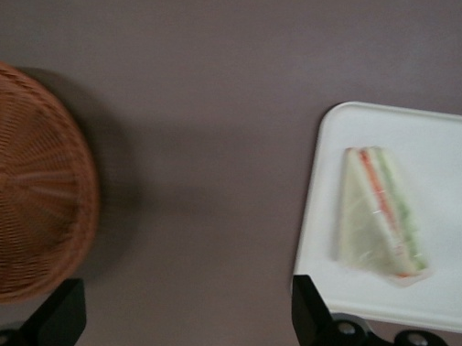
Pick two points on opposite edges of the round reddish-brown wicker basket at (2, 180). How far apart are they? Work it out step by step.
Real size ≈ 26.3 cm
Opposite edges: (21, 72), (21, 298)
Size in the image = 298 − 72 = 226 px
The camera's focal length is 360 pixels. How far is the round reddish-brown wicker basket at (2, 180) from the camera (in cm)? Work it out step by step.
Depth = focal length × real size ÷ size in the image = 360 × 26.3 ÷ 226 = 41.9 cm
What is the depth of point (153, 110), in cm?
42.3
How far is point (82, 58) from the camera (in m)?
0.416
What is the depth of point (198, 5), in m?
0.397
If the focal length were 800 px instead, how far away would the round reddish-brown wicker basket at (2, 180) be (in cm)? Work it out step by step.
Depth = focal length × real size ÷ size in the image = 800 × 26.3 ÷ 226 = 93.1 cm
